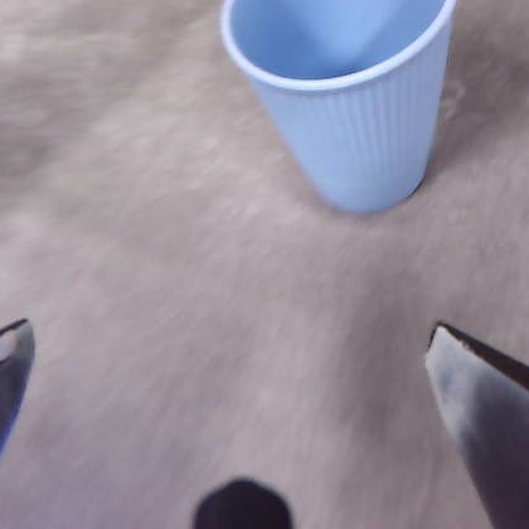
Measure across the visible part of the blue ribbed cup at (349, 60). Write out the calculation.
Physical span ≈ 7.9 cm
Endpoints: (225, 39), (442, 77)
Span in pixels = √((442 - 225)² + (77 - 39)²) = 220 px
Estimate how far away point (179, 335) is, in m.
0.273
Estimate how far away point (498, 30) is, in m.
0.300
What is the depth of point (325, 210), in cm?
28.1
